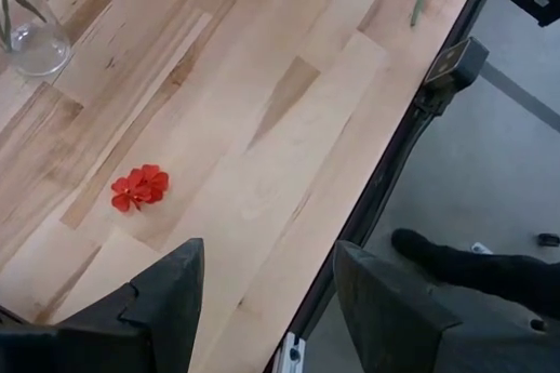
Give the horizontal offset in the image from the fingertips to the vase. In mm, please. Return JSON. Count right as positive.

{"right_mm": -211}

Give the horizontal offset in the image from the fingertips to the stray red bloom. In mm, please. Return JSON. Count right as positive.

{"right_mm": -103}

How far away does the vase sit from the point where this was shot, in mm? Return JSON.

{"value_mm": 323}

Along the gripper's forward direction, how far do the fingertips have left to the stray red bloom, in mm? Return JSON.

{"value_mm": 202}

